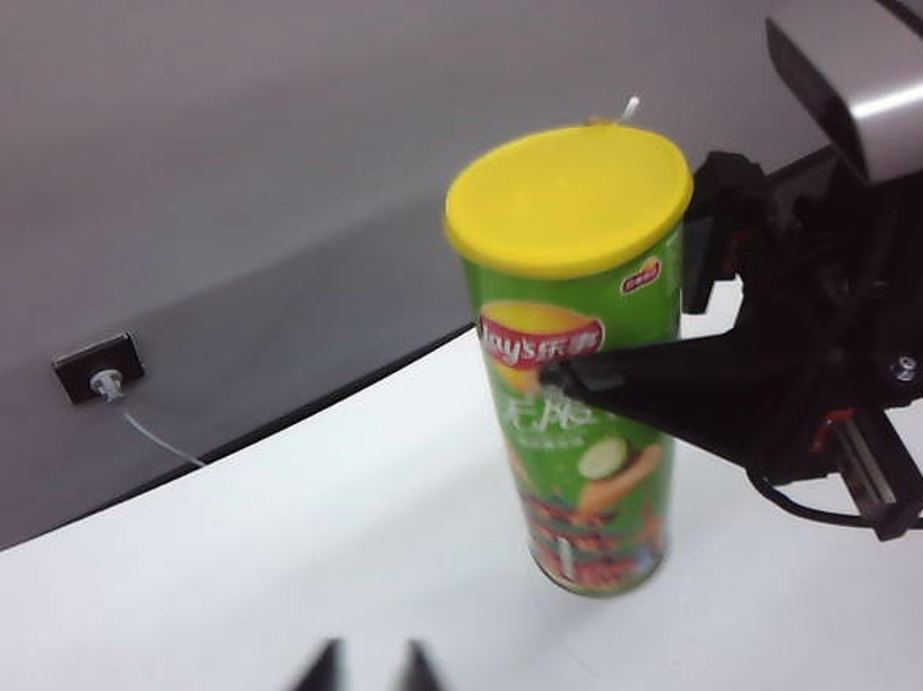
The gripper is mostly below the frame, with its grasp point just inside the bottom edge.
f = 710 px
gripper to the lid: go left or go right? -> Right.
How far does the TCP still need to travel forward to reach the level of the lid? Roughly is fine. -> Approx. 165 millimetres.
